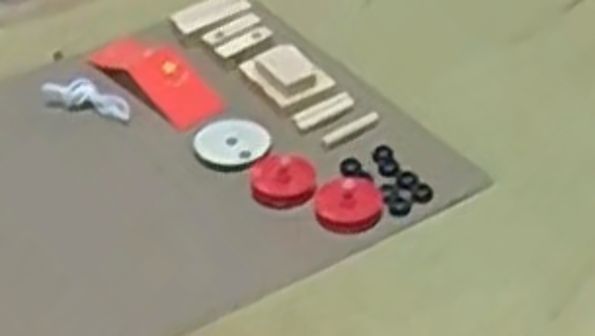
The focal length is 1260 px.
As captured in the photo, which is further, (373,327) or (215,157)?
(215,157)

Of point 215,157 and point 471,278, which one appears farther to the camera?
point 215,157

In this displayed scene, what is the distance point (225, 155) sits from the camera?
586 mm

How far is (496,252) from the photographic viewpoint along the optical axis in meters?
0.53

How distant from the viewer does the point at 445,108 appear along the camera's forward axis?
0.61 meters

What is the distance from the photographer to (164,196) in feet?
1.83

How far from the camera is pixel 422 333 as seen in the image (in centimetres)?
48.9

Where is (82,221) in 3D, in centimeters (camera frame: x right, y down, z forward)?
(-9.3, 2.3, 54.5)

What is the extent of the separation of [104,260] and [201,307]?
0.170 ft

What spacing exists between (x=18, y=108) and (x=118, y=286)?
0.14 meters

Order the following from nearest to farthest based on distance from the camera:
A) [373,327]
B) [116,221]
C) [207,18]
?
[373,327] → [116,221] → [207,18]

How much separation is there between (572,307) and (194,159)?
0.19m

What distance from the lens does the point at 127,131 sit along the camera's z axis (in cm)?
60.5

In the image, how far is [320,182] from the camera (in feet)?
1.83

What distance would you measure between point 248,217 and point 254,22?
14.9 cm

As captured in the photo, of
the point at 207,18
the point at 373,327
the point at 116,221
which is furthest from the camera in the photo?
the point at 207,18

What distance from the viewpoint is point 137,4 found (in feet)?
2.36

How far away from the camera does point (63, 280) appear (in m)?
0.52

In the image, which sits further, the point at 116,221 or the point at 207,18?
the point at 207,18

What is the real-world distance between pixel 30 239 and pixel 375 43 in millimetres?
223

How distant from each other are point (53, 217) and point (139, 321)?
7.5 centimetres

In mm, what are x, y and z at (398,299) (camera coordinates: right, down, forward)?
(41, 53, 506)

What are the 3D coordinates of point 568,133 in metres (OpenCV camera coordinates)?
(0.124, -0.016, 0.579)
